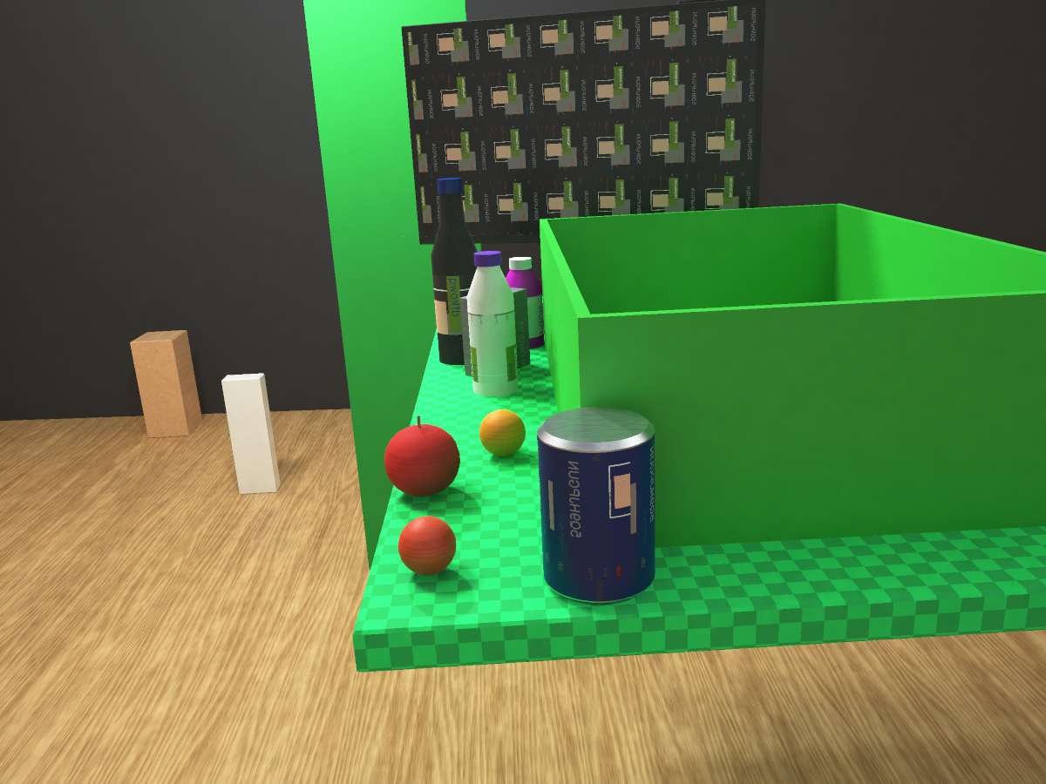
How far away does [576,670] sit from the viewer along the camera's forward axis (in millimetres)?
1883

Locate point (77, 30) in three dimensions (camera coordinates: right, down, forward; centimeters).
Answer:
(-171.9, -139.3, 330.2)

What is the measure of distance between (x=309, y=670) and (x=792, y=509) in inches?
62.36

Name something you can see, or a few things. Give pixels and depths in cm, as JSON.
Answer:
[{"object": "ball", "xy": [502, 432], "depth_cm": 76.8}, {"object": "monitor", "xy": [587, 114], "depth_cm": 120.6}]

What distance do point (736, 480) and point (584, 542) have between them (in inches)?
5.29

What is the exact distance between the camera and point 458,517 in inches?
26.45

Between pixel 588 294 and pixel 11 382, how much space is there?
3493mm

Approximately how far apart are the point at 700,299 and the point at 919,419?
592mm

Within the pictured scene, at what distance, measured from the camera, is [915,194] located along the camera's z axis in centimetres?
336.6

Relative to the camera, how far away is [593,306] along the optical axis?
1.16m

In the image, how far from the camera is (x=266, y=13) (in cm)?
325.7

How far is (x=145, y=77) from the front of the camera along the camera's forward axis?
3344 millimetres

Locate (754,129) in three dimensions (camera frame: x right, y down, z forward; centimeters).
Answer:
(31.4, -35.6, 116.0)

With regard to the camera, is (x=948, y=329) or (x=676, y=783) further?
(x=676, y=783)

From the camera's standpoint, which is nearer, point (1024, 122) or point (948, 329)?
point (948, 329)

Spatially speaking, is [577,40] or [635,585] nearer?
[635,585]

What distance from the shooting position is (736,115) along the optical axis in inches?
45.68

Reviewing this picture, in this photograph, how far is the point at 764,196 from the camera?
3.39 metres
